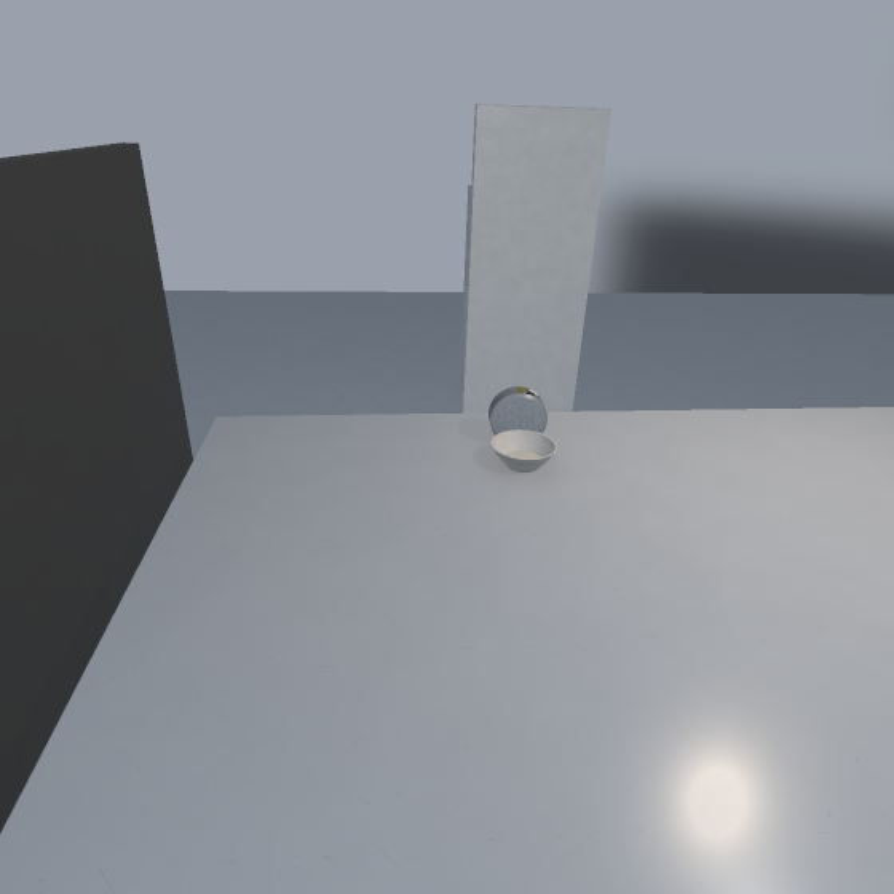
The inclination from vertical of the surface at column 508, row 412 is 0°.
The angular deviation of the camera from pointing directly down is 63°.
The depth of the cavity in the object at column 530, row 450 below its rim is 24 mm.
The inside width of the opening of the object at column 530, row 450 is 87 mm.
